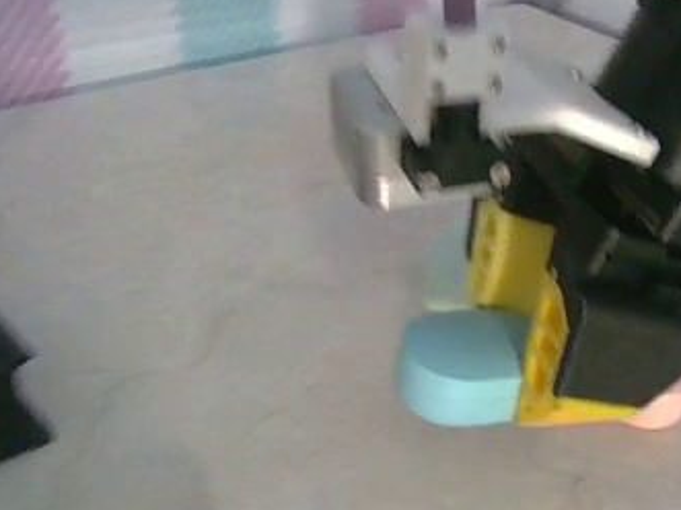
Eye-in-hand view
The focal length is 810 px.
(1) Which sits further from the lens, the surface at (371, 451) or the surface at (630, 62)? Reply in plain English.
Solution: The surface at (371, 451) is further.
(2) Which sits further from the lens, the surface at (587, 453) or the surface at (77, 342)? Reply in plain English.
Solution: The surface at (77, 342) is further.
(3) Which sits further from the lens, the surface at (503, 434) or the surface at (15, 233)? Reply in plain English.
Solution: The surface at (15, 233) is further.
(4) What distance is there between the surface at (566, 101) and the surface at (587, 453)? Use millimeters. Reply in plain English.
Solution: My estimate is 163 mm.
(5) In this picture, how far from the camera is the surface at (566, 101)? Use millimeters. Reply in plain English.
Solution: The camera is 206 mm from the surface at (566, 101).
